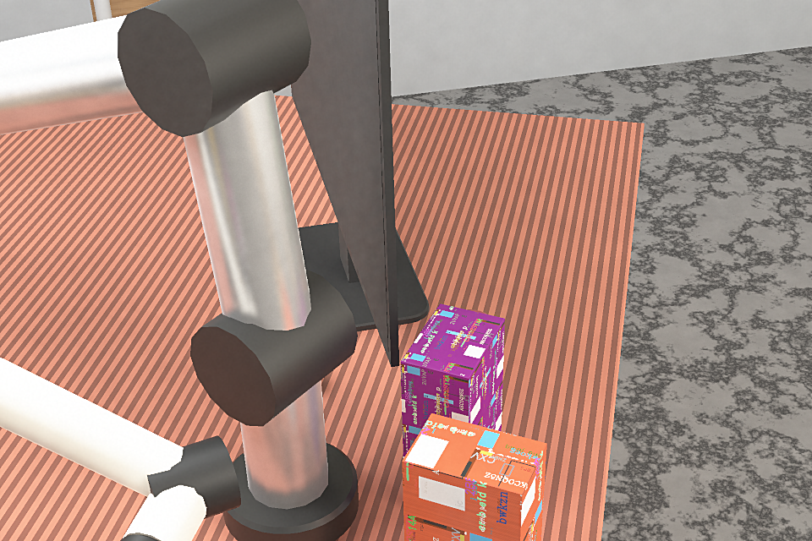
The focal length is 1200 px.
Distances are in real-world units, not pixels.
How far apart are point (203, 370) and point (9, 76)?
0.276 m

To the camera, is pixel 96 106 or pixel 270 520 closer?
pixel 96 106

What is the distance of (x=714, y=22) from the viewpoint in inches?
148.07

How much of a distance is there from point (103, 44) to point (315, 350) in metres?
0.287

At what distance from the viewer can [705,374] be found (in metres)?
2.512

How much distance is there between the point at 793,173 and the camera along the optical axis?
126.21 inches

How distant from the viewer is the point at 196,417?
1.206m

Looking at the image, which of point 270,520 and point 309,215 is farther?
point 309,215

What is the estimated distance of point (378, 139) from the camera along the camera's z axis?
99.6 centimetres

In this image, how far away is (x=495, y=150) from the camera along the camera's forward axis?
1.658 meters

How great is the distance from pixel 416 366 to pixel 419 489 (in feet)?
0.380

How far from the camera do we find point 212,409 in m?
1.215

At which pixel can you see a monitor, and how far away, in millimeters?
(356,166), 1134 millimeters

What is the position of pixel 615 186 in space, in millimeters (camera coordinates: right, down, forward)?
(274, -110, 1571)

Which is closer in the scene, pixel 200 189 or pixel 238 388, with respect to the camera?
pixel 200 189

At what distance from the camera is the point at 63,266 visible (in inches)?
56.65

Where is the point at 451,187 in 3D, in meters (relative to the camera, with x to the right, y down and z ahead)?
(0.060, -0.110, 1.578)

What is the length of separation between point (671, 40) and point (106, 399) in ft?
9.526
